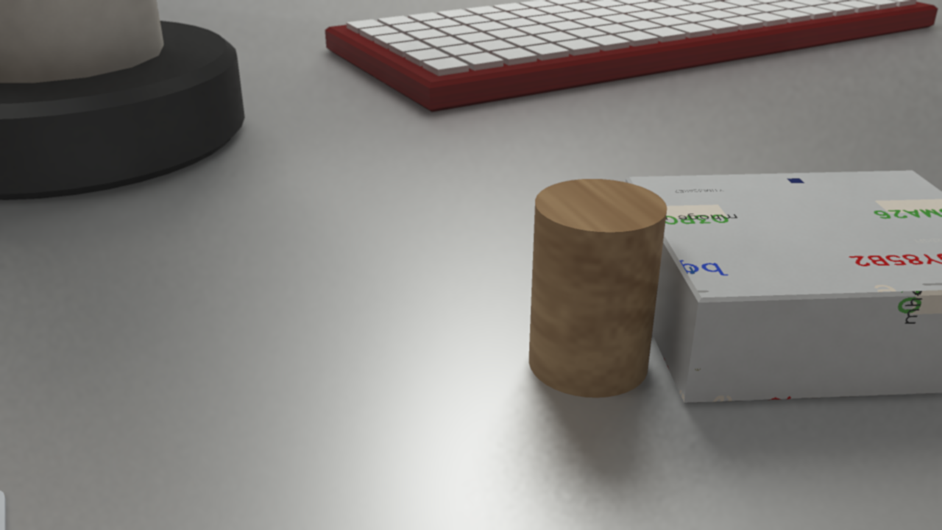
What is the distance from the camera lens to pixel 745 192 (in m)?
0.244

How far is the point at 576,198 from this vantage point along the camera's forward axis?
7.97 inches

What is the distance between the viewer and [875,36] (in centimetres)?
53.0

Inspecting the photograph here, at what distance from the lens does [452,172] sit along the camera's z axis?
0.333 meters

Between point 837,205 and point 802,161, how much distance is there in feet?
0.380

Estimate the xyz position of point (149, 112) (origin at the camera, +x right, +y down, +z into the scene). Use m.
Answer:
(-0.116, -0.055, 0.313)

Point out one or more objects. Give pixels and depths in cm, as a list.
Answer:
- box [800, 285]: 19.7 cm
- cylinder [595, 285]: 19.3 cm

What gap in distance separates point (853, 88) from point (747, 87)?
0.052 m

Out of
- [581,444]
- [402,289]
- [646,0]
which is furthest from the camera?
[646,0]

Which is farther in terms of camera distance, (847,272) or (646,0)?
(646,0)

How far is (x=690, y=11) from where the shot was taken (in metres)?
0.514

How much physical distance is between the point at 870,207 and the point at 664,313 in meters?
0.068

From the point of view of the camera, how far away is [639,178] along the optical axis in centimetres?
25.3

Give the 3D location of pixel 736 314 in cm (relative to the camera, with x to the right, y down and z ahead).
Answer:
(5.9, 1.1, 19.3)

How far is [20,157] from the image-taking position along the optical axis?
29.8cm

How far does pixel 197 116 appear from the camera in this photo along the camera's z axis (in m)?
0.331

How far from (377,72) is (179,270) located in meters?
0.205

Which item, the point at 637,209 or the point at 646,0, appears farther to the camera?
the point at 646,0
